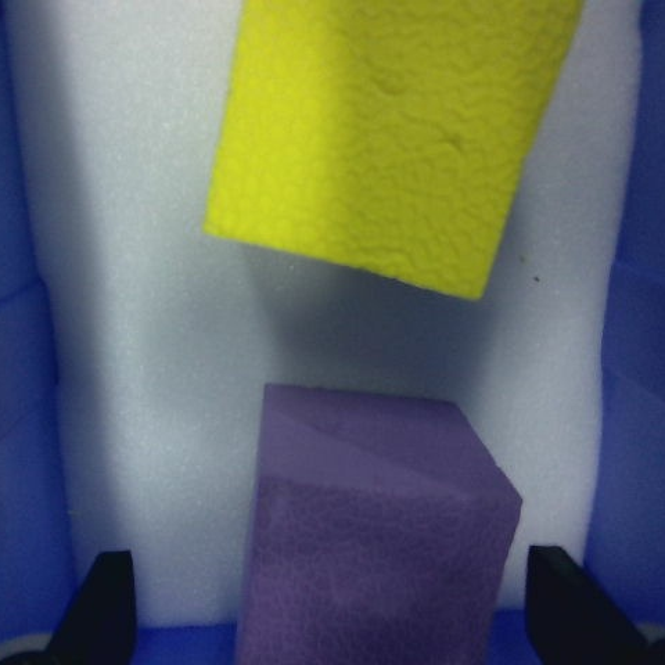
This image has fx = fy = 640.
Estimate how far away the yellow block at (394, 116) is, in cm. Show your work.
Physical size ≈ 5.7 cm
Edge pixels: (232, 75), (527, 150)
Size in the image = √((527 - 232)² + (150 - 75)²) = 304 px
Depth = focal length × physical size / size in the image = 640 × 5.7 / 304 = 12.0 cm
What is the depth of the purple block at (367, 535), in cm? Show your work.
Physical size ≈ 5.9 cm
Edge pixels: (252, 523), (508, 551)
Size in the image = √((508 - 252)² + (551 - 523)²) = 258 px
Depth = focal length × physical size / size in the image = 640 × 5.9 / 258 = 14.6 cm
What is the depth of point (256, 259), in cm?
18.9
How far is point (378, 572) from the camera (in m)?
0.148
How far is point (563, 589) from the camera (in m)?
0.122
